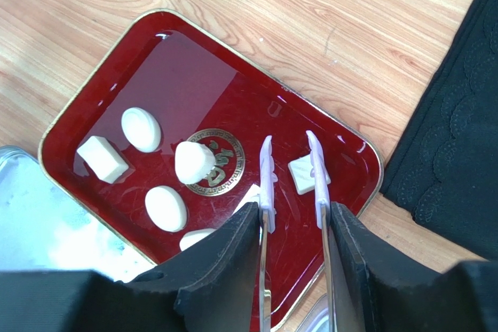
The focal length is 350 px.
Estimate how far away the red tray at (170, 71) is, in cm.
26.8
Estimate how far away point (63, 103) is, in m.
0.30
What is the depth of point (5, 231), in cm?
28.3
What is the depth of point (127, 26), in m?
0.28
